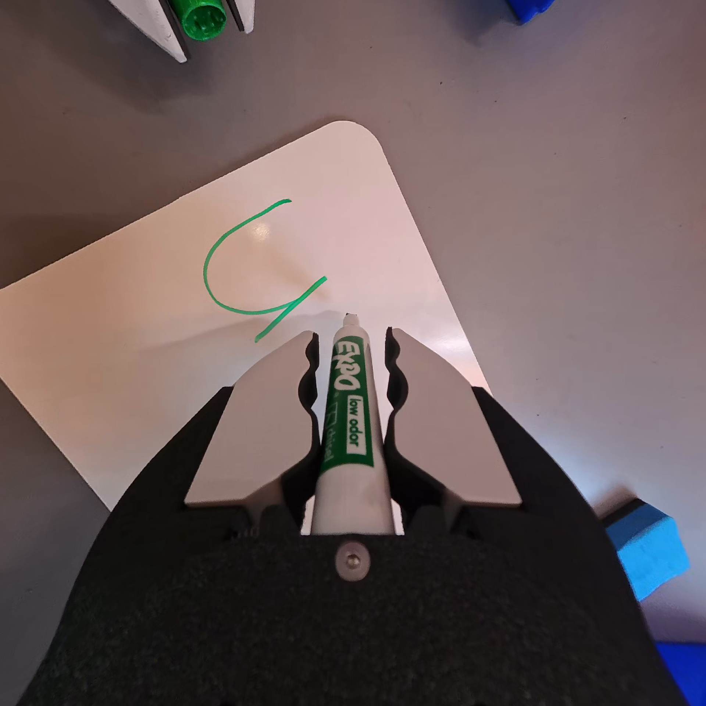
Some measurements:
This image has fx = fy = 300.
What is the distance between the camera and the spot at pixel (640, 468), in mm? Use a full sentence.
In this image, the depth of the spot at pixel (640, 468) is roughly 221mm.

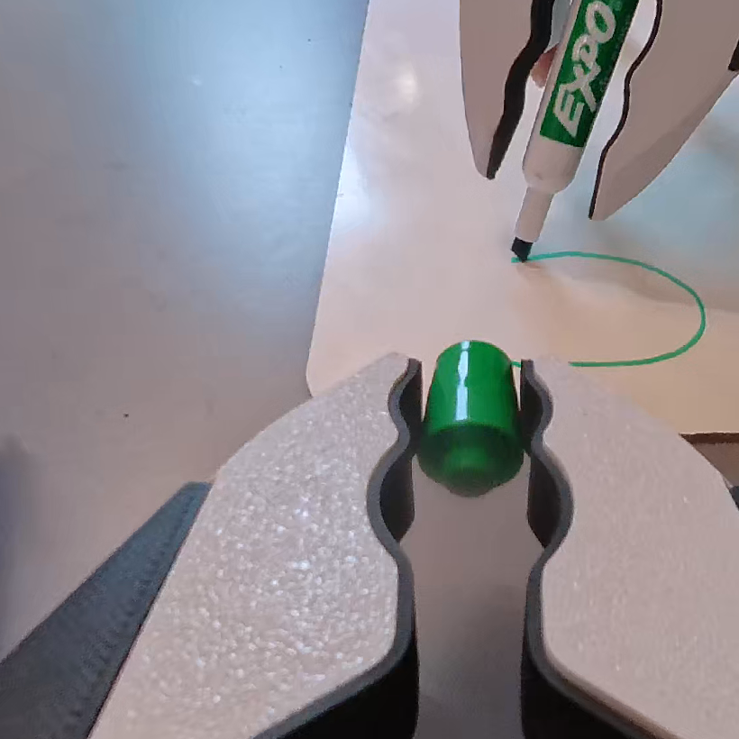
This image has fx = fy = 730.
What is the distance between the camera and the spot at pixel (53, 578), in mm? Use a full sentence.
In this image, the depth of the spot at pixel (53, 578) is roughly 180mm.

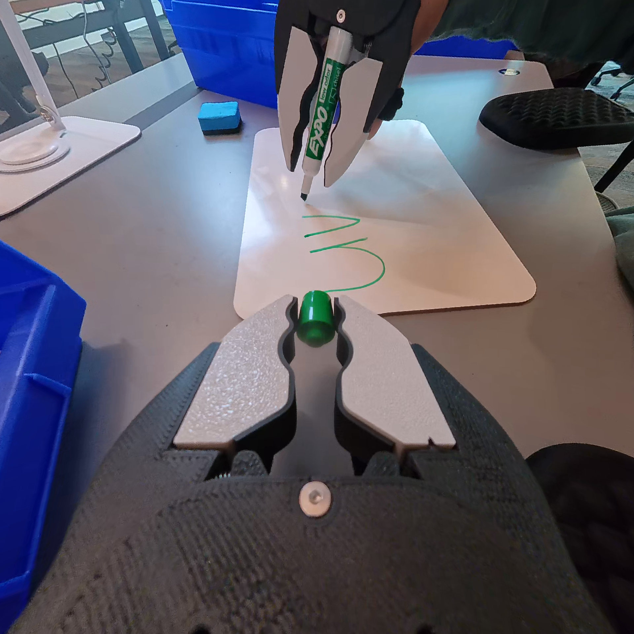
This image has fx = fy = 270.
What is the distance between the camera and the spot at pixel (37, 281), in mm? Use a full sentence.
In this image, the depth of the spot at pixel (37, 281) is roughly 148mm.

